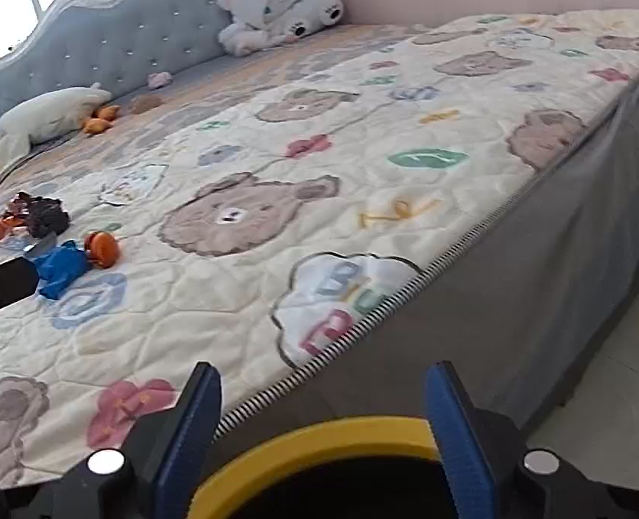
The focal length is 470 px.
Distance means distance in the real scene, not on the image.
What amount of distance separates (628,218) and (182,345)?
0.686 m

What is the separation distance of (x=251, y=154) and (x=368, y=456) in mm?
580

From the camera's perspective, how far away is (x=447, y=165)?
548mm

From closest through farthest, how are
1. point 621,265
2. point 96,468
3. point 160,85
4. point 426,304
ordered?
point 96,468 < point 426,304 < point 621,265 < point 160,85

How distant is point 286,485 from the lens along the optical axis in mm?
314

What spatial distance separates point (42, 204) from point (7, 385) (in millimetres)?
417

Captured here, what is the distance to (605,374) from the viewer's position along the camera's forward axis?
855mm

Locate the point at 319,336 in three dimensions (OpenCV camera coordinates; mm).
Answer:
(0, 61, 370)

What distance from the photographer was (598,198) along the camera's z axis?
0.535 metres

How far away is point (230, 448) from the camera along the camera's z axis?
32.6 cm

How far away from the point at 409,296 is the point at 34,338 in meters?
0.395

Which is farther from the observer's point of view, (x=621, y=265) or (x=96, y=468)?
(x=621, y=265)

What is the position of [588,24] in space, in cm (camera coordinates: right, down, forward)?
(81.0, -70.7, 111.6)

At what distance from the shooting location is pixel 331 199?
0.549m

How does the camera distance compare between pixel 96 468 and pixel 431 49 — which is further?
pixel 431 49

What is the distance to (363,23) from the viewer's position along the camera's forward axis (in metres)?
2.173

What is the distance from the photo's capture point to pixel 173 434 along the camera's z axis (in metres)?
0.091

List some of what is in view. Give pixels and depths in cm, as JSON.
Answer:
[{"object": "blue scrap", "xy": [63, 262], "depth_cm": 54.6}]
